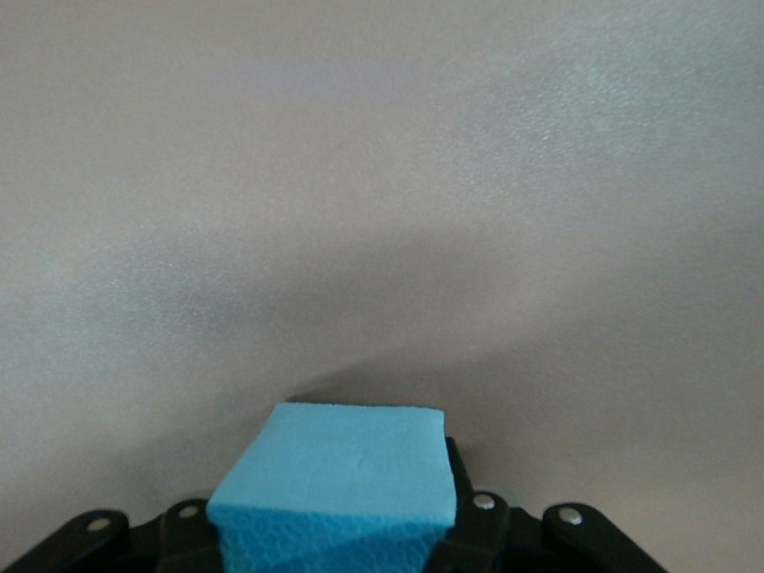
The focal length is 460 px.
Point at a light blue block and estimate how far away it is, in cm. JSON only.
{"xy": [340, 488], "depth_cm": 11.1}
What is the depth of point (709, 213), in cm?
14.3
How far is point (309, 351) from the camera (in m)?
0.157
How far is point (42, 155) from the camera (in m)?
0.150
